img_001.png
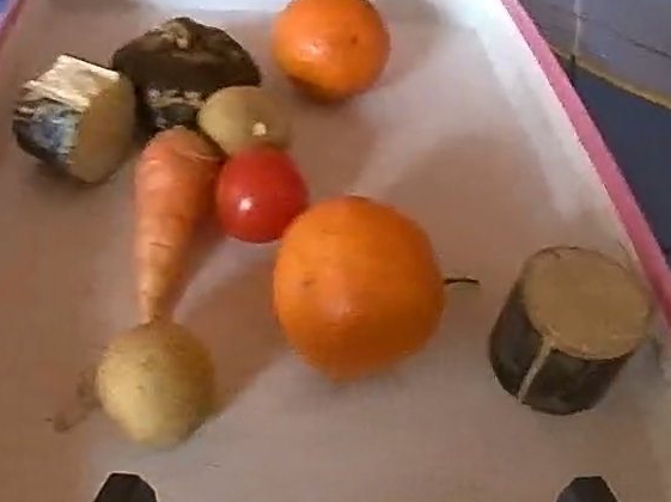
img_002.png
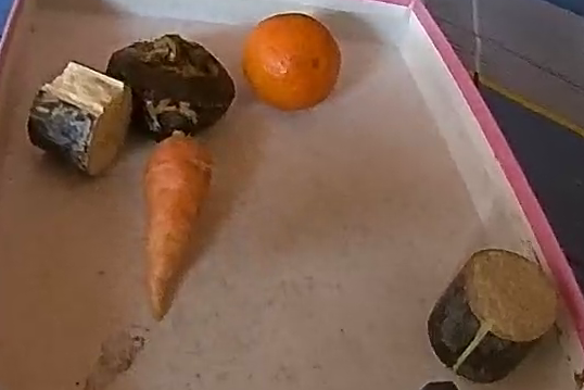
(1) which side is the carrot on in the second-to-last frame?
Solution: Left
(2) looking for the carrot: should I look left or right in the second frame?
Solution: Left
